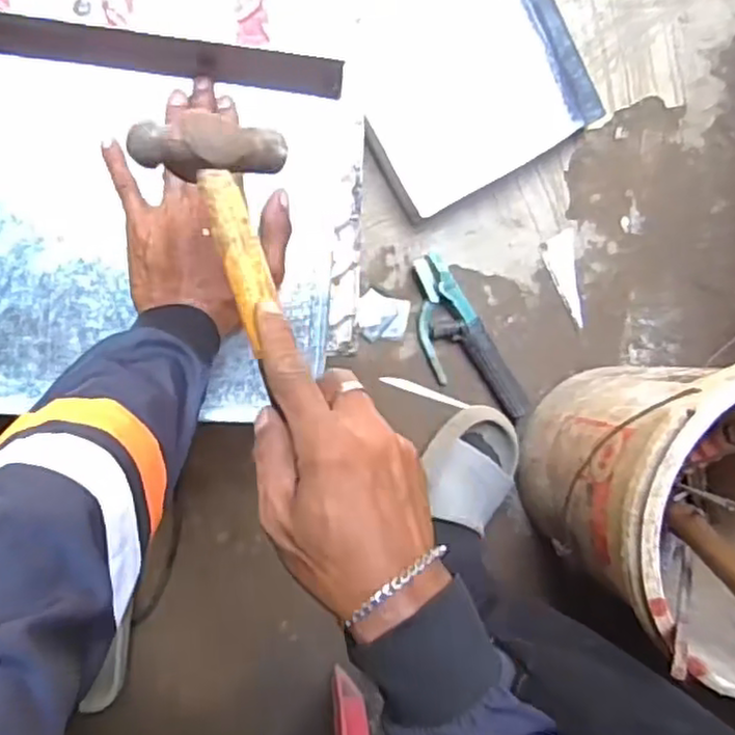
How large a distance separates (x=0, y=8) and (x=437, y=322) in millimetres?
552

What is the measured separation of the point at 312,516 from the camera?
32.4 centimetres

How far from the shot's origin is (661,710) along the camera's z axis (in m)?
0.531

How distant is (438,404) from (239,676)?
1.468ft

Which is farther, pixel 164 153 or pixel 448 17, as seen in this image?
pixel 448 17

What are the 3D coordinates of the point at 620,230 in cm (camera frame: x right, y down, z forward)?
(32.0, -17.1, 92.3)

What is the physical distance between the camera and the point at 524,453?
887 millimetres

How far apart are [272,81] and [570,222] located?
1.669 ft

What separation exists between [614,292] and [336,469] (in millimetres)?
704

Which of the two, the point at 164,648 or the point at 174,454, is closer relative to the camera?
the point at 174,454

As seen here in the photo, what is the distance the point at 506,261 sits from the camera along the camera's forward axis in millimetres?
908

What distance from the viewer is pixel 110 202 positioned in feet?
1.699

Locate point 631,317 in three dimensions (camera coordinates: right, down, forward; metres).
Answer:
(0.341, -0.063, 0.938)

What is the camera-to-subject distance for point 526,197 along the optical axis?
2.962 ft

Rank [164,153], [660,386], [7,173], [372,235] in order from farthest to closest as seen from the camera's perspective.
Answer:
[372,235] → [660,386] → [7,173] → [164,153]

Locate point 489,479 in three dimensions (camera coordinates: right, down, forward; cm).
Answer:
(14.2, 13.3, 84.0)

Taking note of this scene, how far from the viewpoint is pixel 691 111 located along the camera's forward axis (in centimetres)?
93.5

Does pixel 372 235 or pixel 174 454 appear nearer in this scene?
pixel 174 454

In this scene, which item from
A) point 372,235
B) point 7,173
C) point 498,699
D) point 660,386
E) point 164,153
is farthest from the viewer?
point 372,235

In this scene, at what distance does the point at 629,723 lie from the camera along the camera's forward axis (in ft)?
1.721

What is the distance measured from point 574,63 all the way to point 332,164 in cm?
46.5

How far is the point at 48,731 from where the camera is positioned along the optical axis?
9.06 inches

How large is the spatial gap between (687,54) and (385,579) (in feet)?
2.857
